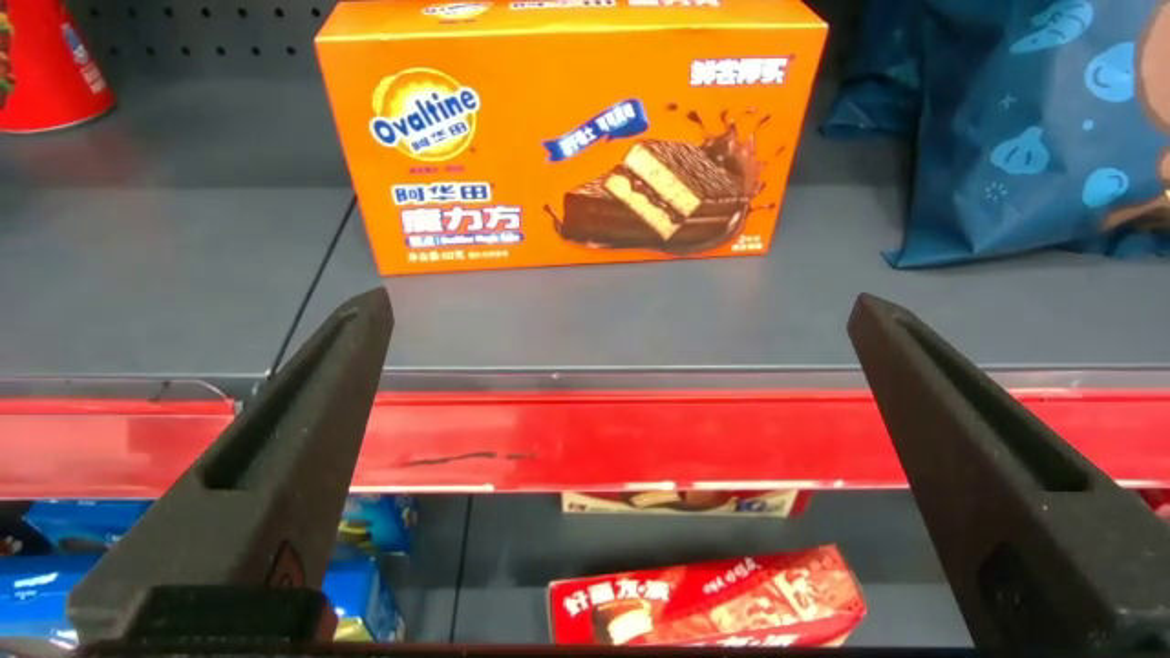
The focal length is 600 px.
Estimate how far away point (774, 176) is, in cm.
26.9
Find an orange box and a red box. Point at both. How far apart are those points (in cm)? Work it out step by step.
Orange box: pixel (569, 127), depth ~ 23.3 cm
Red box: pixel (712, 600), depth ~ 48.7 cm
Gap across the image ~ 32.1 cm
Depth gap = 48.7 - 23.3 = 25.4 cm
Total distance = sqrt(gap across the image**2 + depth gap**2) = sqrt(32.1**2 + 25.4**2) = 40.9 cm
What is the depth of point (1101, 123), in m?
0.243
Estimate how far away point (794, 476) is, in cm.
24.5
